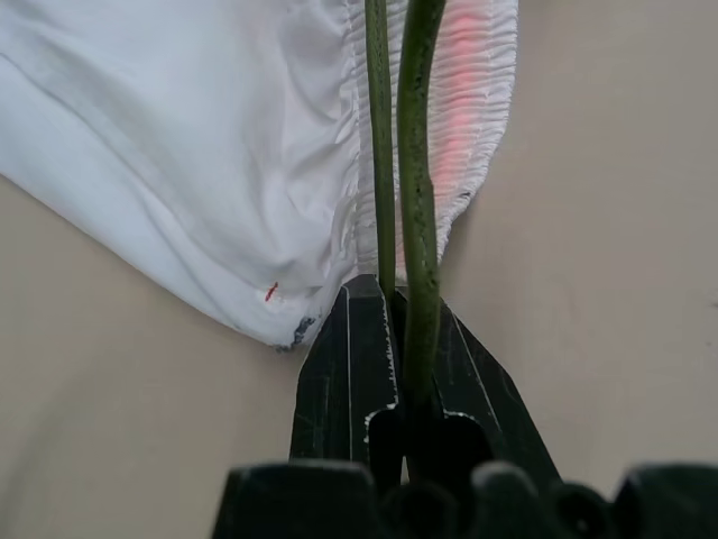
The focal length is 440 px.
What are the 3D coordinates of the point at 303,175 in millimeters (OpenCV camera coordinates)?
(-12, -23, 111)

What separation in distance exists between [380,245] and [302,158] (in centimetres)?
3.8

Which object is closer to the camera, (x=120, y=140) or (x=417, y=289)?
(x=417, y=289)

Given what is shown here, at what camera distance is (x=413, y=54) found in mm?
58

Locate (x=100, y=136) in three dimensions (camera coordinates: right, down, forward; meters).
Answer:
(-0.067, -0.035, 0.116)

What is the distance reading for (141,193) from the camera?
114mm

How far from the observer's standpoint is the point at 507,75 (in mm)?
111

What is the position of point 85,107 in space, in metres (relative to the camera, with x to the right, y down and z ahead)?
(-0.070, -0.042, 0.116)

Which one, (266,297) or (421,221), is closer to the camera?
(421,221)

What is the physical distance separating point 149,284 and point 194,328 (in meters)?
0.017

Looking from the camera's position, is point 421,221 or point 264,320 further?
point 264,320

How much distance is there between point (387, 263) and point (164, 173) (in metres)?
0.066

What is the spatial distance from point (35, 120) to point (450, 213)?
11.4 cm

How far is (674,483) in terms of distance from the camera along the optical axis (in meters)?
0.047

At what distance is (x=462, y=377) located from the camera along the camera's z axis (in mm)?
63

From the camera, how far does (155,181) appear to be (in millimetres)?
113

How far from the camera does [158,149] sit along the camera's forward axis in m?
0.113

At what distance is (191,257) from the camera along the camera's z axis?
0.110 meters

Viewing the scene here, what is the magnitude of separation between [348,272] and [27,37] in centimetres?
11.6

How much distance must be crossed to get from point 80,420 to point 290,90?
4.22 inches

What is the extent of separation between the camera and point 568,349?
140mm
